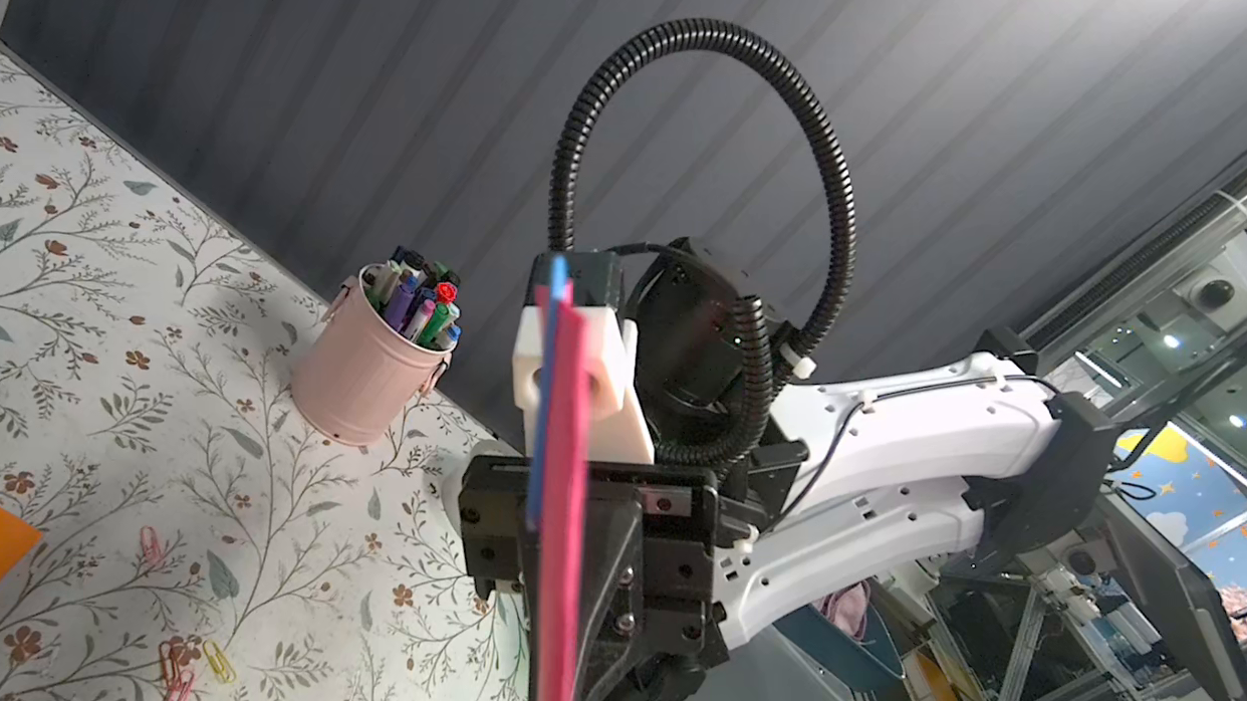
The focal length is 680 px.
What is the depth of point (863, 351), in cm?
74.2
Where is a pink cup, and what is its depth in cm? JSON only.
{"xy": [355, 379], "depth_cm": 54.1}
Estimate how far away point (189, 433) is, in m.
0.475
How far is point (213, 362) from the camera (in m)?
0.534
